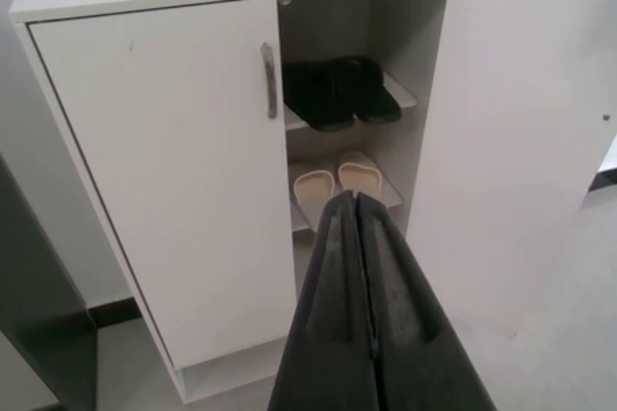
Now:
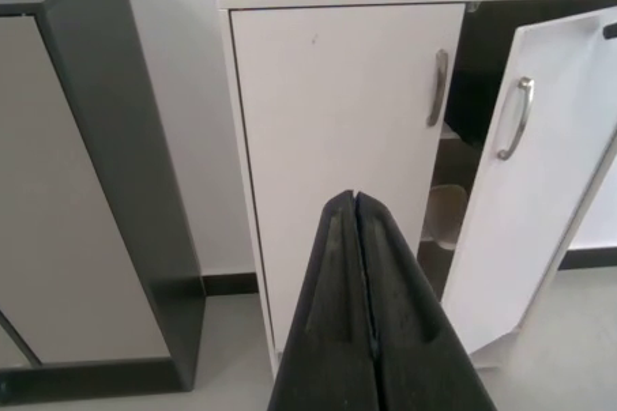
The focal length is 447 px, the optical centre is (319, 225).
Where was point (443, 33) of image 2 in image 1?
[261, 27]
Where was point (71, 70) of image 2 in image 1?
out of view
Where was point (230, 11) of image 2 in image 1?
[28, 24]
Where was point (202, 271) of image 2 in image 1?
[86, 303]
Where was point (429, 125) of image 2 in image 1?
[271, 118]
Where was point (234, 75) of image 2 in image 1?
[51, 93]
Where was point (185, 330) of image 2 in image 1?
[74, 369]
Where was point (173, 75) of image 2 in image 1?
[1, 100]
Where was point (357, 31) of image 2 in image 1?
[174, 34]
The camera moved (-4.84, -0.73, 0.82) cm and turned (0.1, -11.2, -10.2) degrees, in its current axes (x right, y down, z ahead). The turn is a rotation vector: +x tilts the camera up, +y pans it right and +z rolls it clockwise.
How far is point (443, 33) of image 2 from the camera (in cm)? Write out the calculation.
Match in image 1: (261, 27)
Lens distortion: small
Without the rotation = (261, 27) rotated by (-0.1, 11.2, 10.2) degrees = (384, 28)
Disparity in x = 384 − 443 = -59 px
Pixels from centre = 384 − 319 = 65 px
Depth = (focal length × move right − pixels from centre × move ahead) ÷ disparity = (447 × (-4.84) − 65 × 0.82) ÷ (-59) = (-2163.48 − 53.3) ÷ (-59) = -2216.78 ÷ (-59) = 37.6 cm
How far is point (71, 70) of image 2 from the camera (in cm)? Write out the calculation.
Match in image 1: out of view, so can't triangulate
Estimated depth ≈ 37.3 cm
